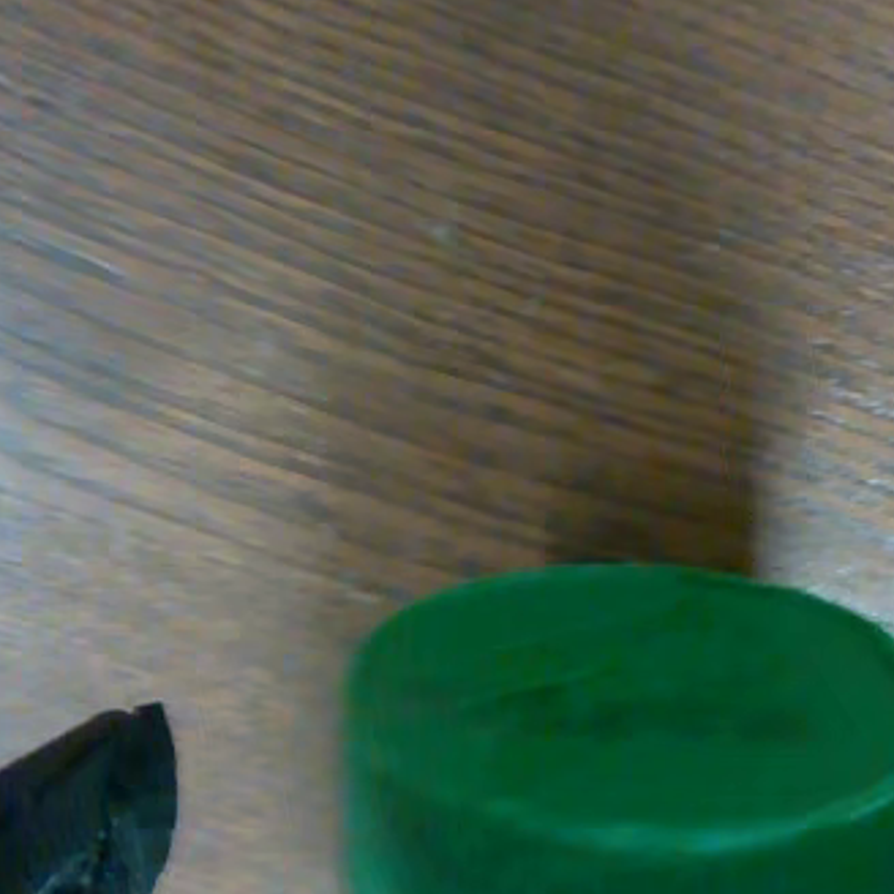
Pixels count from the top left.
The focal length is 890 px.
Query: Check: the green-lidded jar lies to the left of the end effector? Reply YES or NO.
Result: NO.
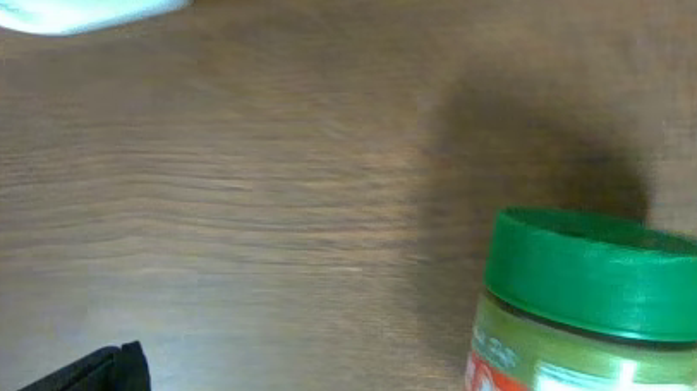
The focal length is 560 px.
Query: Check: the green-lidded jar at pixel [591, 355] lies to the left of the end effector? Reply YES or NO.
Result: NO.
